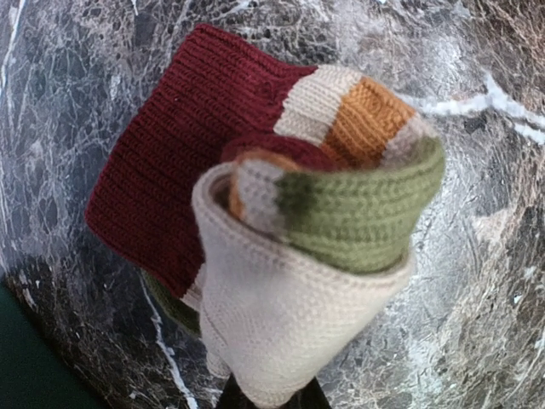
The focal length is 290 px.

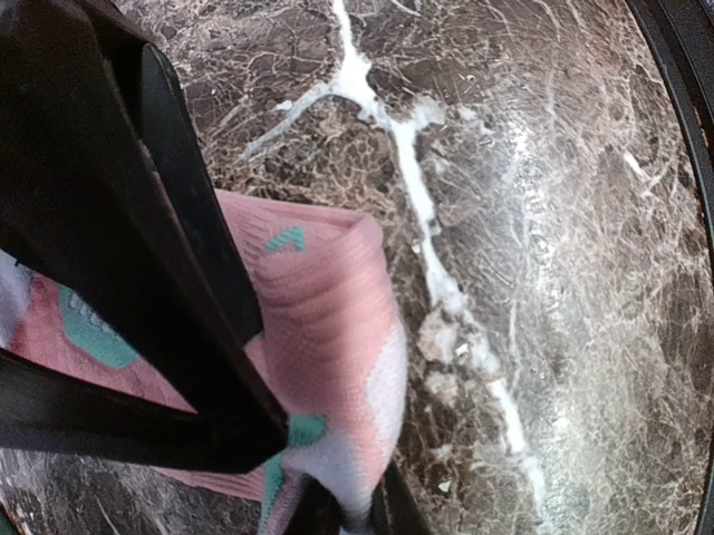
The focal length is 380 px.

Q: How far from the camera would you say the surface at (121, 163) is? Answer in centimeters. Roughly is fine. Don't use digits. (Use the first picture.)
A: Eight centimetres.
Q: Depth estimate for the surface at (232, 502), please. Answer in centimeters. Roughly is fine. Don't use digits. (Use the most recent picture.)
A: Eleven centimetres.
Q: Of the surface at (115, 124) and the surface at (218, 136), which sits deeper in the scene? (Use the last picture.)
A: The surface at (218, 136).
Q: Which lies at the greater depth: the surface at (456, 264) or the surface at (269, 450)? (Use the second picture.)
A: The surface at (456, 264).
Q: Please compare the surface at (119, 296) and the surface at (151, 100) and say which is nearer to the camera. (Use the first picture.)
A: The surface at (151, 100).
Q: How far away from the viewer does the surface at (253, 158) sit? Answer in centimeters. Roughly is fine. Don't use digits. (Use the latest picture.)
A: Twelve centimetres.
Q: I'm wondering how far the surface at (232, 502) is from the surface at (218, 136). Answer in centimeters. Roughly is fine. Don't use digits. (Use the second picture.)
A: Thirteen centimetres.
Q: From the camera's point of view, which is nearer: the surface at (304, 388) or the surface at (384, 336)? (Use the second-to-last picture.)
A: The surface at (304, 388).
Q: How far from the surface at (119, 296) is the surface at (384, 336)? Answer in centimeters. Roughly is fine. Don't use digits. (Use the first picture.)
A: Eleven centimetres.
